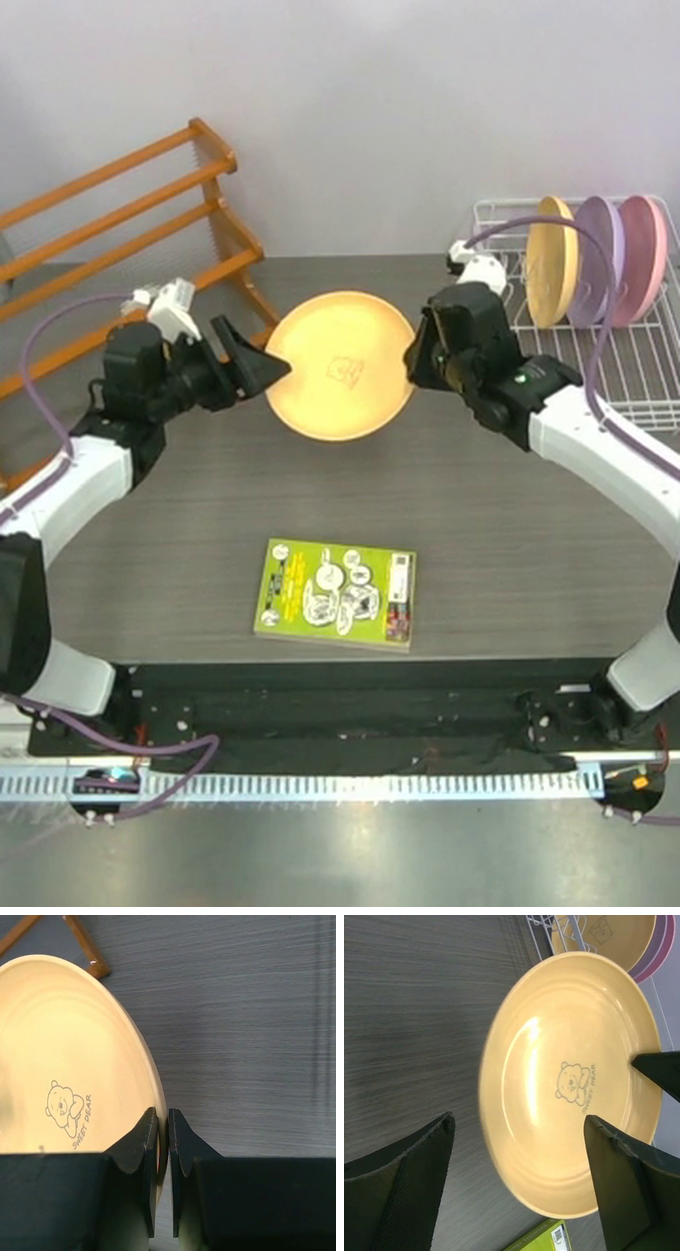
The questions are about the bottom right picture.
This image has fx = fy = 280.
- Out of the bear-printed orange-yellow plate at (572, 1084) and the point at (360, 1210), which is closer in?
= point at (360, 1210)
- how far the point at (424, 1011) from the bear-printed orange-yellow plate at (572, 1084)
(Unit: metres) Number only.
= 0.213
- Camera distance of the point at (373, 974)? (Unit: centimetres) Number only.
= 30.6
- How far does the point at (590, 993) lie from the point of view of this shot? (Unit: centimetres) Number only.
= 21.6
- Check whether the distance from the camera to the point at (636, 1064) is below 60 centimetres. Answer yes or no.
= Yes.
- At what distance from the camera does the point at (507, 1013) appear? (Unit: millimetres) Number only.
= 163
